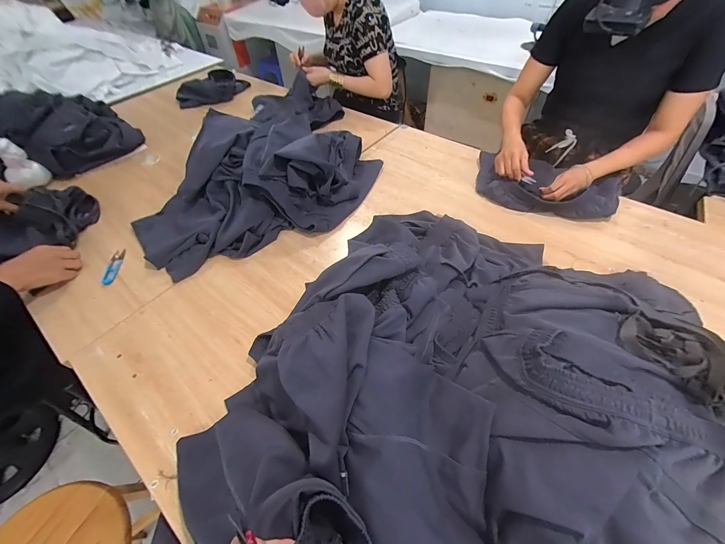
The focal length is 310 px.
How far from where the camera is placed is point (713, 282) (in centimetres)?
66.0

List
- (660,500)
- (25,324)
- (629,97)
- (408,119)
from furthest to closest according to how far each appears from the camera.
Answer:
(408,119) > (629,97) > (25,324) > (660,500)

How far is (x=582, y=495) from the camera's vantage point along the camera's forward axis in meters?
0.313

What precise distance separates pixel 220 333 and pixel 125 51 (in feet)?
5.042

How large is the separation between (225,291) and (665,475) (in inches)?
29.71

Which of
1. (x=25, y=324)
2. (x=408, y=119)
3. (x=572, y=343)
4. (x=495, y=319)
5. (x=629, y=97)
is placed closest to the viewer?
(x=572, y=343)

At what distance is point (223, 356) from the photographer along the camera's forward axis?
0.617 metres

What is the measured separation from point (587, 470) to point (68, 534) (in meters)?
0.859

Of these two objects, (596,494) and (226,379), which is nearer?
(596,494)

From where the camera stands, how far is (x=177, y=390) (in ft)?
1.892

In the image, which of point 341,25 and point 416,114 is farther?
point 416,114

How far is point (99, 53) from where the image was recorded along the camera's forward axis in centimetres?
131.7

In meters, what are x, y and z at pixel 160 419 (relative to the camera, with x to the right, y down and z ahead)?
(-0.358, 0.261, 0.549)

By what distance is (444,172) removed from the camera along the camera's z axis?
38.02 inches

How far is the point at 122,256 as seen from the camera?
0.789 metres

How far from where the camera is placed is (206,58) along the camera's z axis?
5.654ft

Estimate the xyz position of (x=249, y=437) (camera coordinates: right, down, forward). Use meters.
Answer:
(-0.174, 0.254, 0.475)

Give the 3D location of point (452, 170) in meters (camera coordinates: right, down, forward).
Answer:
(0.282, -0.317, 0.968)

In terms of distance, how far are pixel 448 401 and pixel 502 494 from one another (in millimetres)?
112

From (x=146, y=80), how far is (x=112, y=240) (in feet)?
3.646

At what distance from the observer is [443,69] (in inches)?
70.18

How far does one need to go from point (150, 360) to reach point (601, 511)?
0.725m
